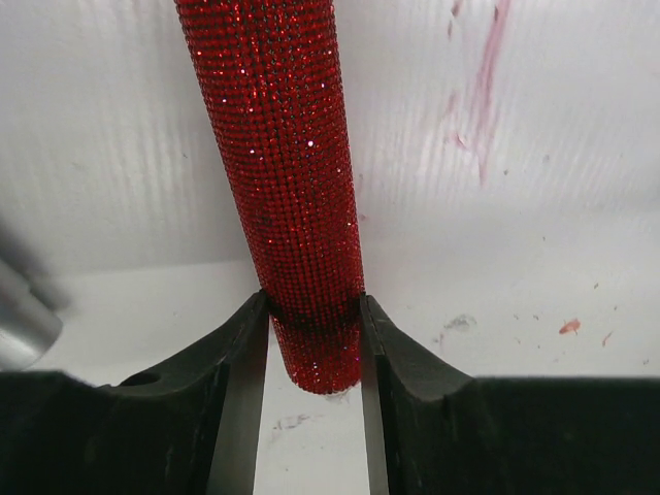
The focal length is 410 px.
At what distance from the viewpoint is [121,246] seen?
0.155 m

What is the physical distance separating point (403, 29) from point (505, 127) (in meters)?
0.057

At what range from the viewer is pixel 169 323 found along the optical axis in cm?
17.9

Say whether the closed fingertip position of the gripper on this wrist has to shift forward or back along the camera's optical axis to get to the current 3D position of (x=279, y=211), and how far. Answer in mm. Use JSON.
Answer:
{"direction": "back", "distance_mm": 29}

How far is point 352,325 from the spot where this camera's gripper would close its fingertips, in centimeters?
1.6

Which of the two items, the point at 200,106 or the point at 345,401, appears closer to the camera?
the point at 200,106

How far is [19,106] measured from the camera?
0.124 m

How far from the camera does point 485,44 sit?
5.50 inches

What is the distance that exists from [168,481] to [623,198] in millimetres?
215

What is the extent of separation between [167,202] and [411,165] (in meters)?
0.095

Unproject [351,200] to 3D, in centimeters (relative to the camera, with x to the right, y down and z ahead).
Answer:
(0.6, -1.7, 13.3)

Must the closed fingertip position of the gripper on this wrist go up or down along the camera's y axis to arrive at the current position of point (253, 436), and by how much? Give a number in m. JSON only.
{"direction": "down", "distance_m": 0.033}

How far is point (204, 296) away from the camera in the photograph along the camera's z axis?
17.5 centimetres

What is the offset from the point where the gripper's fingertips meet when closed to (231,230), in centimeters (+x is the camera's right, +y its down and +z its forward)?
(-3.4, -2.7, 1.1)

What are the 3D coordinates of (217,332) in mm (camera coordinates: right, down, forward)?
(-30, 21, 105)

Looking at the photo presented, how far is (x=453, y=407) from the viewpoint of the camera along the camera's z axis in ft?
0.137

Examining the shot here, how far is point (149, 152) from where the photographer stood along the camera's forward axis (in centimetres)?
13.8

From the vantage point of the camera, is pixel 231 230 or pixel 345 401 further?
pixel 345 401

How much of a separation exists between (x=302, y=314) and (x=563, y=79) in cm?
13.2

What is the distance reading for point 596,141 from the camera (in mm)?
169

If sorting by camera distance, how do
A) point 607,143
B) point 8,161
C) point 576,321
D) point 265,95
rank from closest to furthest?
point 265,95
point 8,161
point 607,143
point 576,321

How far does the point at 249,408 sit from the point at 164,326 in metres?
0.092

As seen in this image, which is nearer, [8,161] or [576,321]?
[8,161]

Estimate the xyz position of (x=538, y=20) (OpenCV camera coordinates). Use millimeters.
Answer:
(72, -81, 139)

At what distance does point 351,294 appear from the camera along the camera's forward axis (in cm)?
14.5

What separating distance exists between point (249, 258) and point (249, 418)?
0.251 feet

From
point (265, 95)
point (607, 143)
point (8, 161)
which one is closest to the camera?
point (265, 95)
